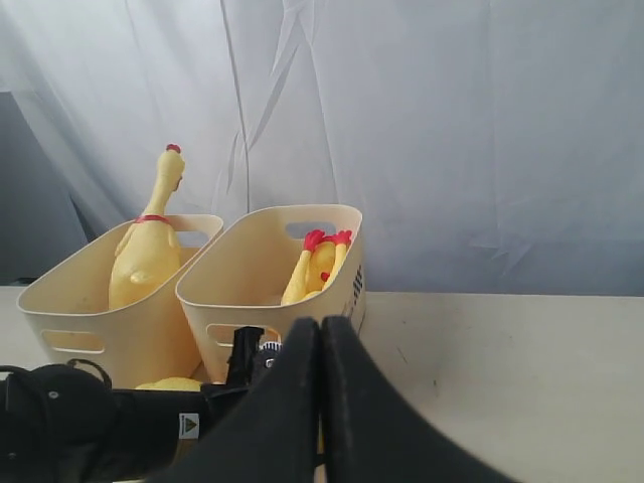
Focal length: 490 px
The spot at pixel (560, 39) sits 61.6 centimetres from the camera.
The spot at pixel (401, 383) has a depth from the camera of 54.4 centimetres.
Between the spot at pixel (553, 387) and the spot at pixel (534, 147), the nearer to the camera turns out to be the spot at pixel (553, 387).
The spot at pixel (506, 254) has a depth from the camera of 77.2 centimetres.
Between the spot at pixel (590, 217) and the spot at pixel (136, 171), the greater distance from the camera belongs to the spot at pixel (136, 171).
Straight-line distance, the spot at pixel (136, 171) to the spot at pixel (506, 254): 65.2 centimetres.
